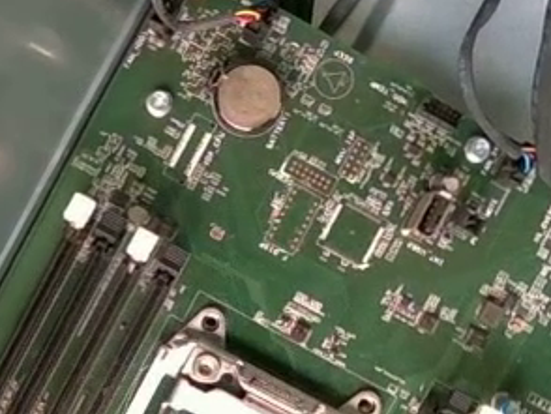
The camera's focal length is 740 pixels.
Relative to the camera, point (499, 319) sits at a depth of 237 mm.
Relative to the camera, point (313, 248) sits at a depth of 233 mm.
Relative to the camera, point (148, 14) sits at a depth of 229 mm.
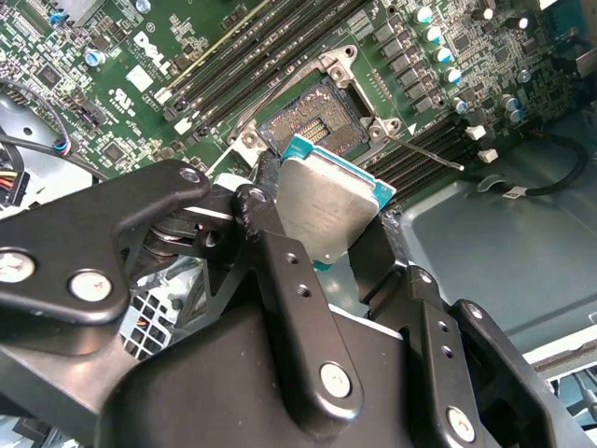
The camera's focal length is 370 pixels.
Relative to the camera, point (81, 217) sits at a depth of 73 mm.
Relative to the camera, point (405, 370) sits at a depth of 83 mm.
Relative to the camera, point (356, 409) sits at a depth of 61 mm.
